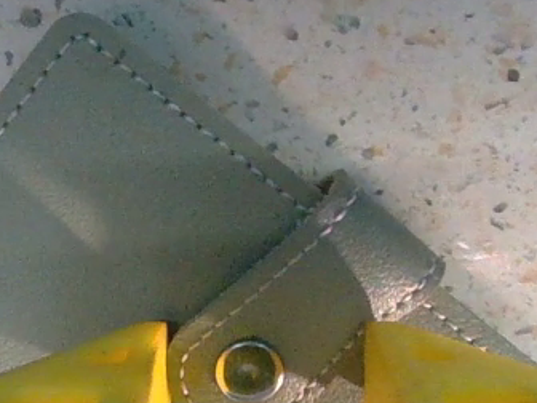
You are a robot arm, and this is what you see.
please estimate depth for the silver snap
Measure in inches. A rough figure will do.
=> Approximately 4 inches.
